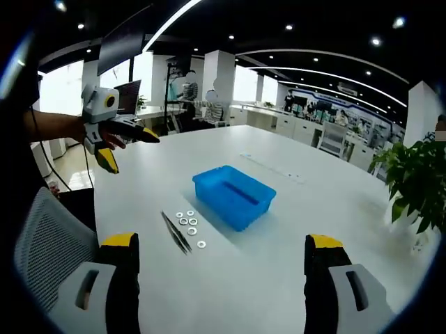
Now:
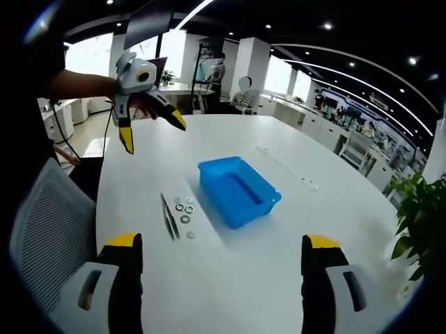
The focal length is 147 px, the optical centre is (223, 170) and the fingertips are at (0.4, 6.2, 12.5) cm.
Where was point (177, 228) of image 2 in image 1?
[186, 241]
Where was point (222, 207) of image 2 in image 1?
[223, 213]
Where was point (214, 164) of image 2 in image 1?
[207, 175]
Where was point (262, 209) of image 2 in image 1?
[261, 208]
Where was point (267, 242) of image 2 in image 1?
[273, 237]
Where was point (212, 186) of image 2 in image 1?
[208, 196]
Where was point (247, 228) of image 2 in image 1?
[251, 228]
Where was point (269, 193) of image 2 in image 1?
[264, 192]
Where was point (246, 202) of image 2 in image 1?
[244, 205]
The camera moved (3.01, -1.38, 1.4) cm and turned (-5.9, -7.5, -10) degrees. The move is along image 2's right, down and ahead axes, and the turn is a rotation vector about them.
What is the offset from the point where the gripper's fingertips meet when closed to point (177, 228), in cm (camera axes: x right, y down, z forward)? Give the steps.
Same point in image 1: (186, 241)
Lens distortion: large, but it has little effect on this depth
Without the rotation = (186, 241) rotated by (5.9, 7.5, 10) degrees = (197, 216)
Shift in x = 197 - 177 = 20 px
Pixels from centre = 197 - 223 = -26 px
Depth = (focal length * move right - pixels from centre * move ahead) / shift = (147 * 3.01 - (-26) * 1.4) / 20 = (442.47 - (-36.4)) / 20 = 478.87 / 20 = 23.9 cm
Right of the camera: about -8.2 cm
Down from the camera: about 10.5 cm
Offset = (right, down, depth) - fingertips = (-8.2, 10.5, 23.9) - (0.4, 6.2, 12.5) = (-8.6, 4.3, 11.4) cm
Would closing now pinch that exact spot? no
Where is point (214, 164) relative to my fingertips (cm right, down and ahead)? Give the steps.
Same point in image 1: (207, 175)
Lens distortion: too large to triangulate
Depth by eye: about 36.4 cm
Right of the camera = (x - centre x) * depth / focal length = (214 - 223) * 36.4 / 147 = -2.2 cm
Down from the camera = (y - centre y) * depth / focal length = (164 - 170) * 36.4 / 147 = -1.5 cm
Offset = (right, down, depth) - fingertips = (-2.2, -1.5, 36.4) - (0.4, 6.2, 12.5) = (-2.6, -7.7, 23.9) cm
Would closing now pinch that exact spot? no
